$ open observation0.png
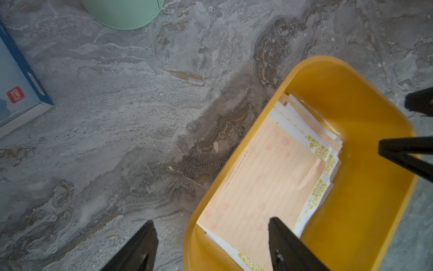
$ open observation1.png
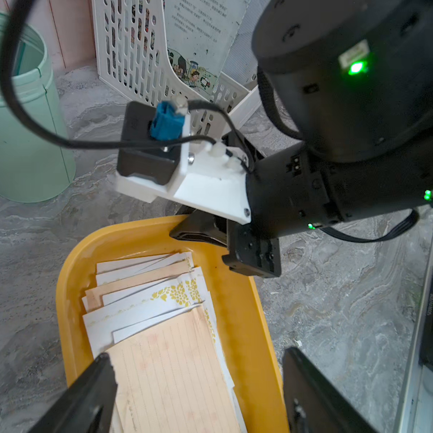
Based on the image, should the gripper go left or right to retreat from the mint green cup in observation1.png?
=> right
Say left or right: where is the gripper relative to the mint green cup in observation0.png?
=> right
